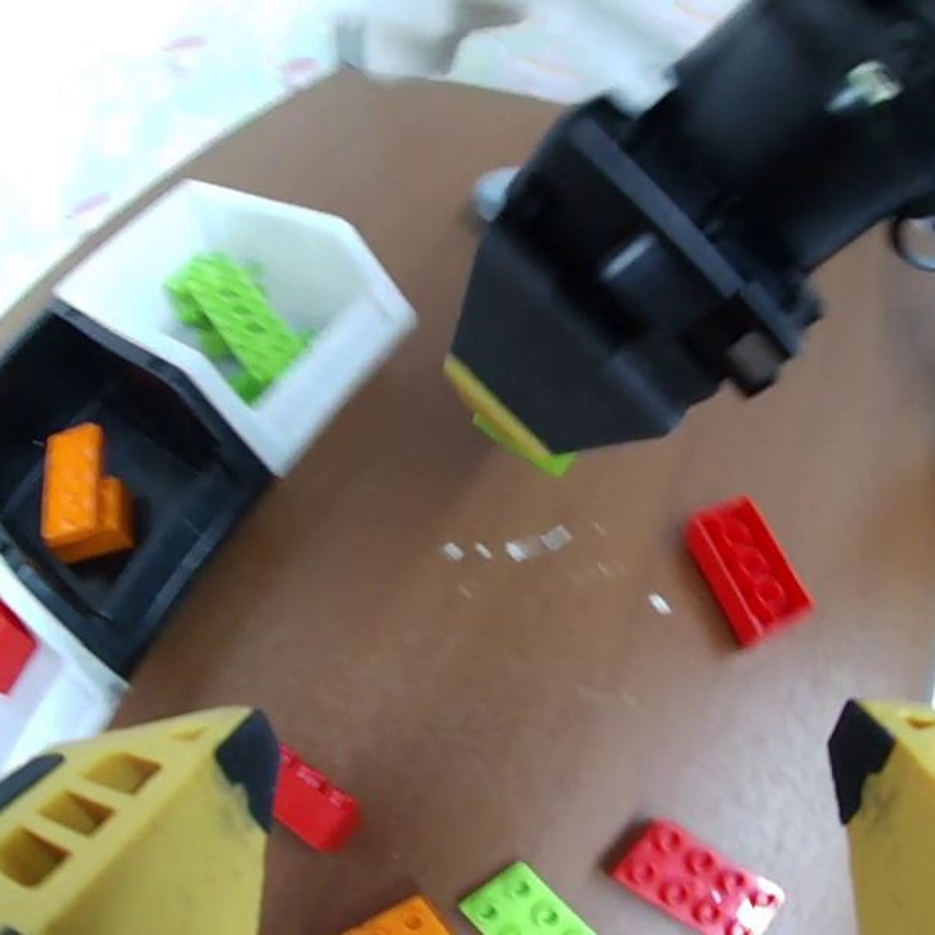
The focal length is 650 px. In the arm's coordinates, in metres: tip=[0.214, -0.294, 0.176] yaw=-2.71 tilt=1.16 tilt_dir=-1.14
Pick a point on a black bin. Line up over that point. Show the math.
Black bin: at (65, 359)
Going straight down, the gripper lands at: (545, 837)
Error right in the picture ≈ -0.279 m
Error up in the picture ≈ 0.209 m
Picture right, in the arm's axes = (cos(yaw), sin(yaw)) = (cos(-2.71), sin(-2.71)) = (-0.908, -0.418)
Picture up, in the arm's axes = (-sin(yaw), cos(yaw)) = (0.418, -0.908)
Move = error right × picture right + error up × picture up = -0.279 × (-0.908, -0.418) + 0.209 × (0.418, -0.908) = (0.341, -0.073) m
Goal = tip + move = (0.214, -0.294) + (0.341, -0.073) = (0.555, -0.367) m
Distance to move = √(0.341² + (-0.073)²) = 0.349 m
Already lined up (within 0.02 m)? 0.349 ≥ 0.02, so no
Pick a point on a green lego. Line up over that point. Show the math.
Green lego: at (514, 903)
Going straight down, the gripper lands at: (545, 837)
Error right in the picture ≈ -0.011 m
Error up in the picture ≈ -0.029 m
Picture right, in the arm's axes = (cos(yaw), sin(yaw)) = (cos(-2.71), sin(-2.71)) = (-0.908, -0.418)
Picture up, in the arm's axes = (-sin(yaw), cos(yaw)) = (0.418, -0.908)
Move = error right × picture right + error up × picture up = -0.011 × (-0.908, -0.418) + (-0.029) × (0.418, -0.908) = (-0.002, 0.031) m
Goal = tip + move = (0.214, -0.294) + (-0.002, 0.031) = (0.212, -0.263) m
Distance to move = √((-0.002)² + 0.031²) = 0.031 m
Already lined up (within 0.02 m)? 0.031 ≥ 0.02, so no
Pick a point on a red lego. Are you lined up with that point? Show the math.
Red lego: at (761, 595)
Going straight down, the gripper lands at: (545, 837)
Error right in the picture ≈ 0.098 m
Error up in the picture ≈ 0.100 m
Picture right, in the arm's axes = (cos(yaw), sin(yaw)) = (cos(-2.71), sin(-2.71)) = (-0.908, -0.418)
Picture up, in the arm's axes = (-sin(yaw), cos(yaw)) = (0.418, -0.908)
Move = error right × picture right + error up × picture up = 0.098 × (-0.908, -0.418) + 0.100 × (0.418, -0.908) = (-0.047, -0.132) m
Goal = tip + move = (0.214, -0.294) + (-0.047, -0.132) = (0.167, -0.426) m
Distance to move = √((-0.047)² + (-0.132)²) = 0.140 m
Lined up (within 0.02 m)? 0.140 ≥ 0.02, so no
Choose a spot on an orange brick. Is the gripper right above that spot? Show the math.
Orange brick: at (415, 917)
Going straight down, the gripper lands at: (545, 837)
Error right in the picture ≈ -0.048 m
Error up in the picture ≈ -0.036 m
Picture right, in the arm's axes = (cos(yaw), sin(yaw)) = (cos(-2.71), sin(-2.71)) = (-0.908, -0.418)
Picture up, in the arm's axes = (-sin(yaw), cos(yaw)) = (0.418, -0.908)
Move = error right × picture right + error up × picture up = -0.048 × (-0.908, -0.418) + (-0.036) × (0.418, -0.908) = (0.029, 0.053) m
Goal = tip + move = (0.214, -0.294) + (0.029, 0.053) = (0.243, -0.241) m
Distance to move = √(0.029² + 0.053²) = 0.060 m
Lined up (within 0.02 m)? 0.060 ≥ 0.02, so no
